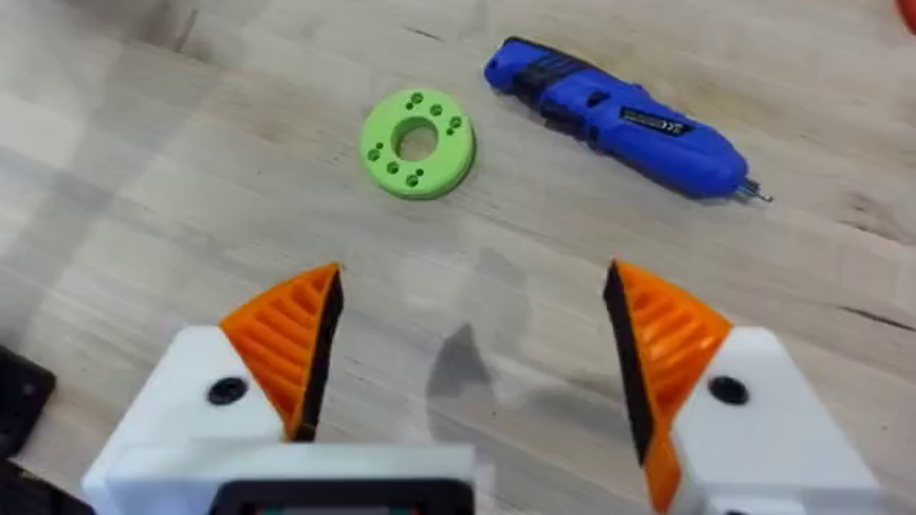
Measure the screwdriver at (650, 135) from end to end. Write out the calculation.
Physical size ≈ 23.3 cm
Edges: (497, 52), (770, 201)
Size in the image = √((770 - 497)² + (201 - 52)²) = 311 px
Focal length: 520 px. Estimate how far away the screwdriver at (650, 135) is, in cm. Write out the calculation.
Depth = focal length · physical size / size in the image = 520 · 23.3 / 311 = 39.0 cm
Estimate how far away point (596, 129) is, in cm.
38.3
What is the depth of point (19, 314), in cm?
43.8
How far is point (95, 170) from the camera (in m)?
0.459
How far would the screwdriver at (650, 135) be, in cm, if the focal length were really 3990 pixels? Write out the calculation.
Depth = focal length · physical size / size in the image = 3990 · 23.3 / 311 = 298.9 cm
